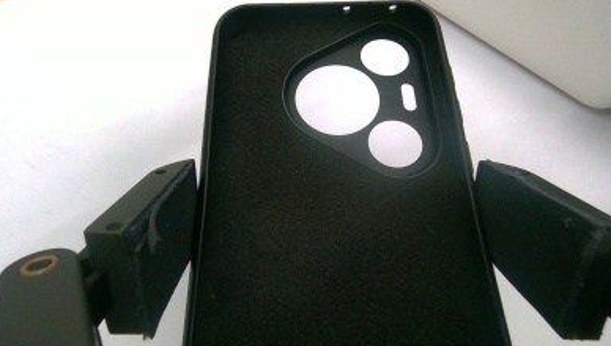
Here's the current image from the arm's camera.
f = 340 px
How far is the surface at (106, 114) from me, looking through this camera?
20.9 cm

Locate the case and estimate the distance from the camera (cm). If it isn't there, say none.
(344, 222), 9.0 cm

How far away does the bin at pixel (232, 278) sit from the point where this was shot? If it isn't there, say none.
none

